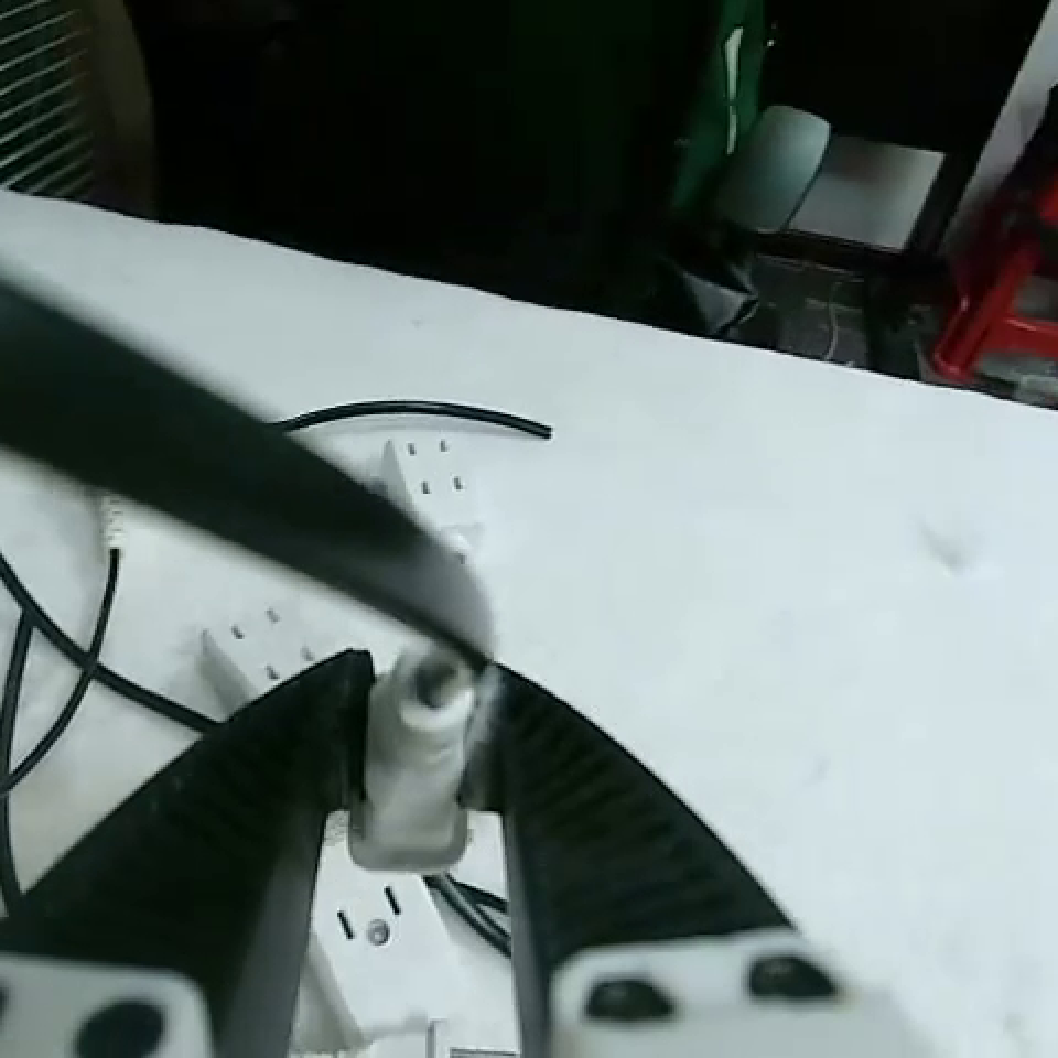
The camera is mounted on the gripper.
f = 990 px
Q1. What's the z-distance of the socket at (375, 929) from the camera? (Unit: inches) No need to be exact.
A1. I'd estimate 9 in.

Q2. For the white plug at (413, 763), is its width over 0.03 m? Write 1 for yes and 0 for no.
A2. 0

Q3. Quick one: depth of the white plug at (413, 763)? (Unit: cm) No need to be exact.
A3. The white plug at (413, 763) sits about 12 cm away.

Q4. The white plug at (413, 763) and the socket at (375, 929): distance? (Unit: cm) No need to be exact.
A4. 13 cm

